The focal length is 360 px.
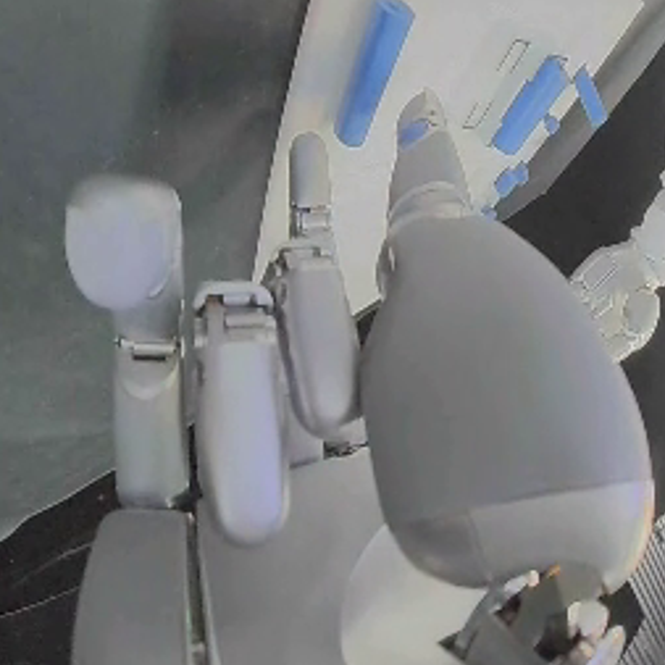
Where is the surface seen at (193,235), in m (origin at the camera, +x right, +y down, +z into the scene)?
(-0.064, -0.033, 0.153)

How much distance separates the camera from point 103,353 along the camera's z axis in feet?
0.61

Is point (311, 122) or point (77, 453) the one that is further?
point (77, 453)

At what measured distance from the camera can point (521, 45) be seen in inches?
5.60

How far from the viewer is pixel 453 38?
0.424ft

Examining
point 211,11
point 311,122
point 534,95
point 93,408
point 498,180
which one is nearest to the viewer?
point 211,11

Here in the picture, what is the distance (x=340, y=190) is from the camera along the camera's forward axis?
18.9 cm

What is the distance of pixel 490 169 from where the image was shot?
299 mm

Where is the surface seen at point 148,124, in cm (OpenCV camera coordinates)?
(-6.0, -4.9, 9.6)

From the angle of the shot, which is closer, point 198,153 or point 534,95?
point 198,153

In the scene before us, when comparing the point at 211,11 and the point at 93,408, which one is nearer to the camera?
the point at 211,11

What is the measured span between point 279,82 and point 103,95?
0.199 feet

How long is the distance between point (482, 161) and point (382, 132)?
0.514ft

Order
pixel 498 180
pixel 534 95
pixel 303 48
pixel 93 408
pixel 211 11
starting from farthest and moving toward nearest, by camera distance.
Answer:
pixel 498 180
pixel 93 408
pixel 534 95
pixel 303 48
pixel 211 11

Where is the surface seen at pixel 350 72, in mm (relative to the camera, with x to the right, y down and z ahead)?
(6, -79, 119)

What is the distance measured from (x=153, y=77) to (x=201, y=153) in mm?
35

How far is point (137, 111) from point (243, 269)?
11.5 cm

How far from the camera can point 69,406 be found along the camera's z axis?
0.21 m

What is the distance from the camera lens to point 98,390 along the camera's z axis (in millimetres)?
215

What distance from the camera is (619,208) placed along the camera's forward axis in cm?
63.2

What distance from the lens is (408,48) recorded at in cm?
12.3

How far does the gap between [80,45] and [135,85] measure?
0.02m
